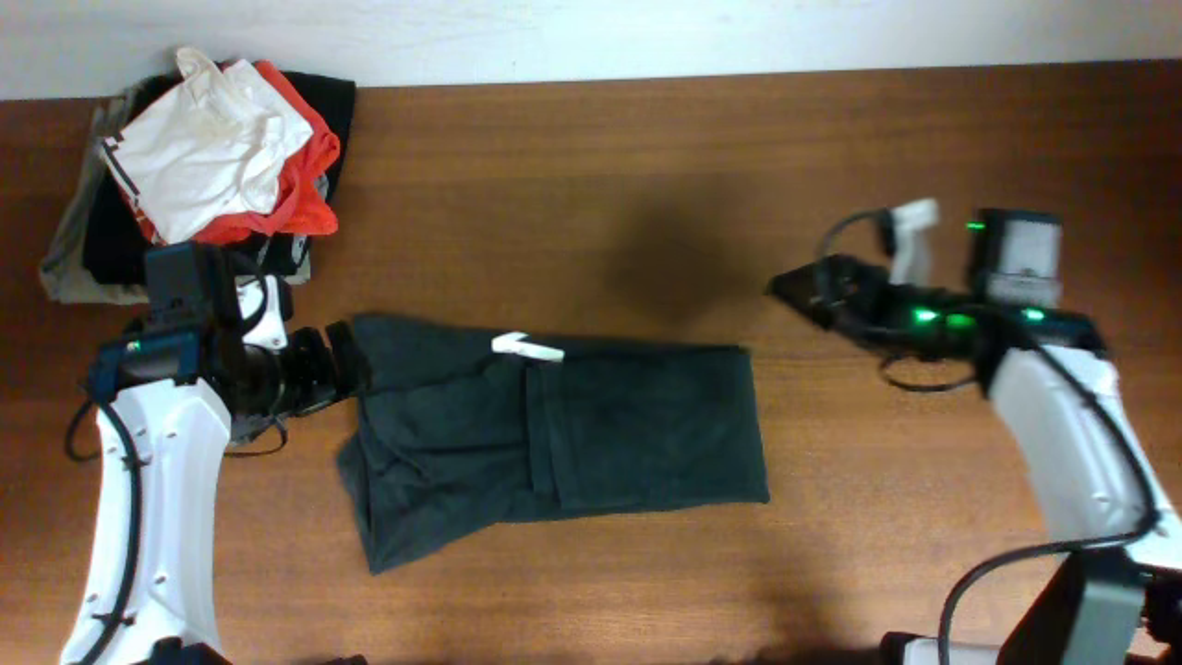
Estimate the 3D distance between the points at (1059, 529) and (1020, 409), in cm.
9.8
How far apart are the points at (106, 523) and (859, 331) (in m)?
0.563
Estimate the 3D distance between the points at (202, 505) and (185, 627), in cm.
8.9
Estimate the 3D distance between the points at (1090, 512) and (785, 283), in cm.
34.9
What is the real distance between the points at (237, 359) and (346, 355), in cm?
15.5
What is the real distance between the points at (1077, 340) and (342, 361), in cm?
56.9
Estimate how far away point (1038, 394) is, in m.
0.551
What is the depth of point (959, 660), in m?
0.598
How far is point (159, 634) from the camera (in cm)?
41.2
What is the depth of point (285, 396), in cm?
68.4
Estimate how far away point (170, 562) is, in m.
0.440
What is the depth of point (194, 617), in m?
0.432
